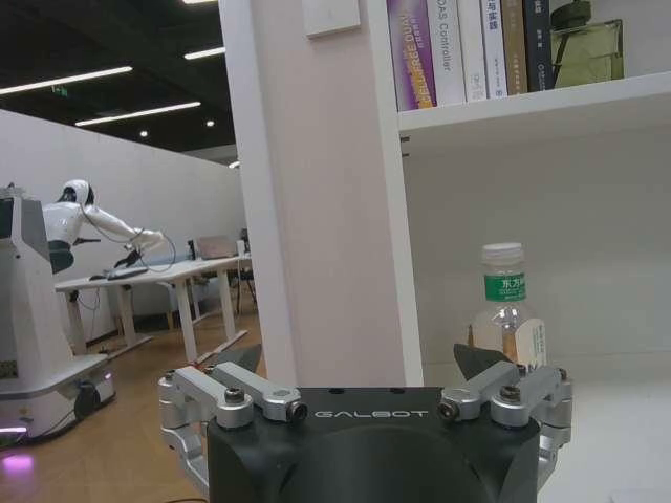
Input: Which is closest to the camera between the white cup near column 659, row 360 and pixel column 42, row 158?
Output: not in view
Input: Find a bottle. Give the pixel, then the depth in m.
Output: column 506, row 315, 0.4 meters
